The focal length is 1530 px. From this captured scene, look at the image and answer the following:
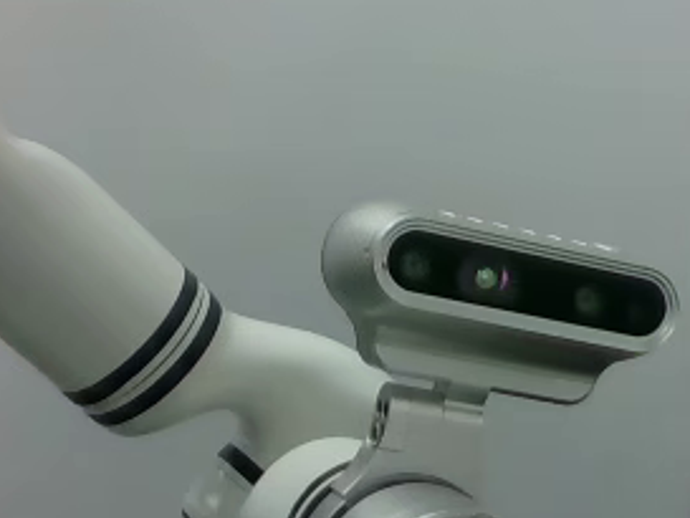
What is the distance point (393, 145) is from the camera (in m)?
0.71

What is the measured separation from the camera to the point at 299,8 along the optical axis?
2.307 ft

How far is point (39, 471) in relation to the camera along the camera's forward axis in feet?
2.44

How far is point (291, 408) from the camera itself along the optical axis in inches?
18.72

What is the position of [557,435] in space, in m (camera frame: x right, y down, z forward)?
(0.101, 0.084, 0.718)

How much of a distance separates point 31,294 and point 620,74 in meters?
0.35

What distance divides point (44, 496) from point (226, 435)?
93mm

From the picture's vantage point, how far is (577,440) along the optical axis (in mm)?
717

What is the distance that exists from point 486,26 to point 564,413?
0.603ft

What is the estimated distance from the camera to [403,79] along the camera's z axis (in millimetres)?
704

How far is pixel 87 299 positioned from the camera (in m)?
0.44

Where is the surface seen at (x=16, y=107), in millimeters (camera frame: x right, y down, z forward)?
(-149, -69, 716)

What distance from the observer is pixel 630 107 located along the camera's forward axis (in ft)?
2.28

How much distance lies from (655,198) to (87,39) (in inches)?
10.60

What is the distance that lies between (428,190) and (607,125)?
0.09 meters

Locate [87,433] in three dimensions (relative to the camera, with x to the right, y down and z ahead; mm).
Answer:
(-123, 84, 741)

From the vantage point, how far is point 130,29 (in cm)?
71.0

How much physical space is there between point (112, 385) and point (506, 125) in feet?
1.00
